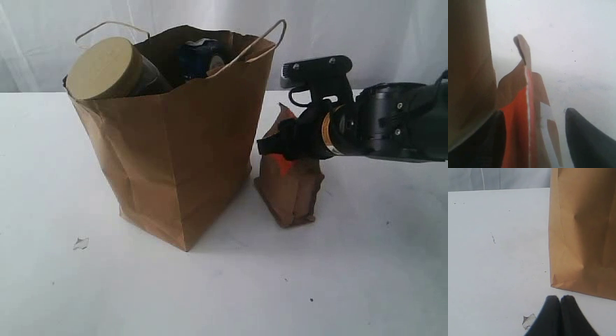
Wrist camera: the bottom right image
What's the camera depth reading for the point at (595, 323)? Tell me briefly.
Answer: 32.0 cm, roughly.
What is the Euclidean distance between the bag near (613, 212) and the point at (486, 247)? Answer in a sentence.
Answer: The distance is about 26.5 cm.
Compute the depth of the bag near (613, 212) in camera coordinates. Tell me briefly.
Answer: Somewhere near 27.5 cm.
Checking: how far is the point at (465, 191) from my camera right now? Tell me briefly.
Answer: Close to 73.1 cm.
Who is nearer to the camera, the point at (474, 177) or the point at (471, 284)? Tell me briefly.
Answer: The point at (471, 284), I think.
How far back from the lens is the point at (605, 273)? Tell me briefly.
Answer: Somewhere near 32.7 cm.
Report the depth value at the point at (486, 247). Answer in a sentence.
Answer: I'd say 47.2 cm.
